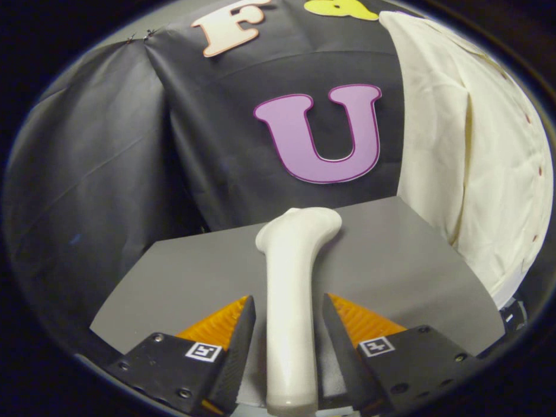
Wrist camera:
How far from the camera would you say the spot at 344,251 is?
21.5 centimeters
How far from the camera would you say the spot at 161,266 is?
28.6 centimeters
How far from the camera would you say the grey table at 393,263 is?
17.1 centimeters
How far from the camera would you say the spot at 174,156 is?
44.1 centimeters
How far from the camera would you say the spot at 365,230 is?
24.3 centimeters
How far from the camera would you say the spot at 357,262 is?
19.1 centimeters
